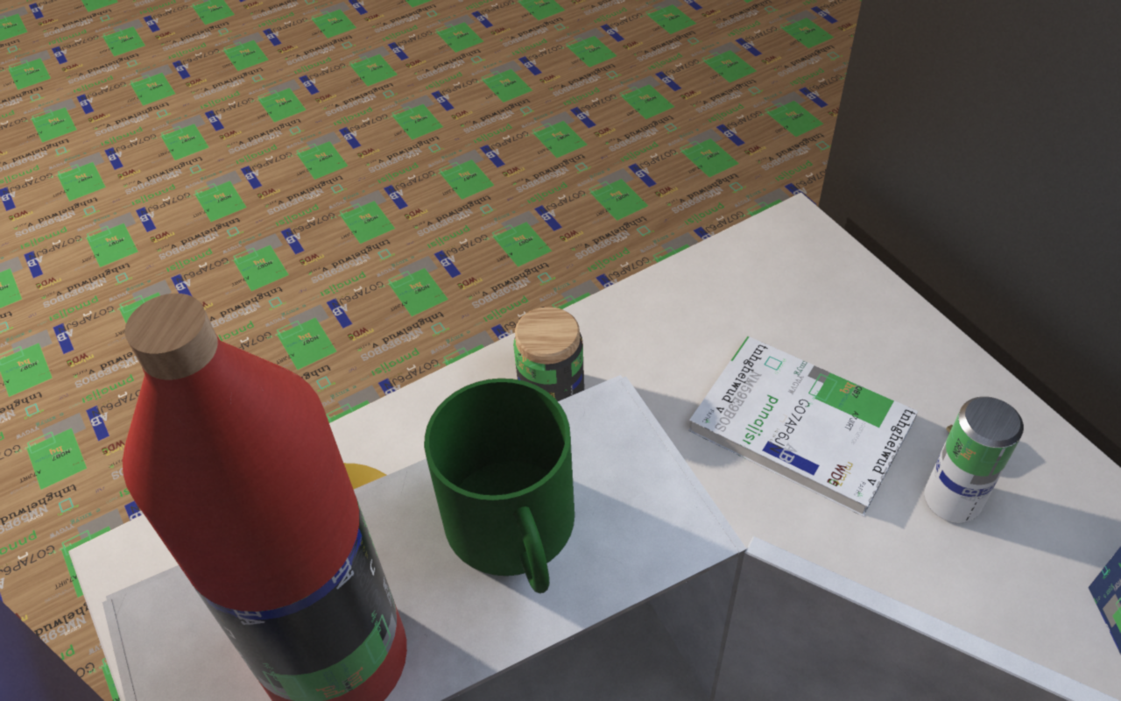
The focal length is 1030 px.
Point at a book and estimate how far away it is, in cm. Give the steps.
Pixel: (804, 424)
Opposite edges: (718, 379), (891, 464)
Size in the image = sqrt((891 - 718)^2 + (464 - 379)^2) = 193 px
Real size ≈ 18.7 cm
Distance = focal length * real size / size in the image = 1030 * 18.7 / 193 = 99.8 cm
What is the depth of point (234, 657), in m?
0.633
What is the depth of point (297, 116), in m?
2.514
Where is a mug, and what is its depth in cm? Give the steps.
Pixel: (502, 459)
Opposite edges: (494, 379), (504, 575)
Size in the image = sqrt((504 - 494)^2 + (575 - 379)^2) = 196 px
Real size ≈ 12.4 cm
Distance = focal length * real size / size in the image = 1030 * 12.4 / 196 = 65.2 cm
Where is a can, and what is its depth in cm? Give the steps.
Pixel: (973, 458)
Opposite edges: (944, 445), (1000, 473)
Size in the image = sqrt((1000 - 944)^2 + (473 - 445)^2) = 63 px
Real size ≈ 5.1 cm
Distance = focal length * real size / size in the image = 1030 * 5.1 / 63 = 83.4 cm
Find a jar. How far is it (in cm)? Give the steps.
Pixel: (550, 351)
Opposite edges: (514, 355), (583, 352)
Size in the image = sqrt((583 - 514)^2 + (355 - 352)^2) = 69 px
Real size ≈ 6.6 cm
Distance = focal length * real size / size in the image = 1030 * 6.6 / 69 = 98.5 cm
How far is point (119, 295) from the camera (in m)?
2.157
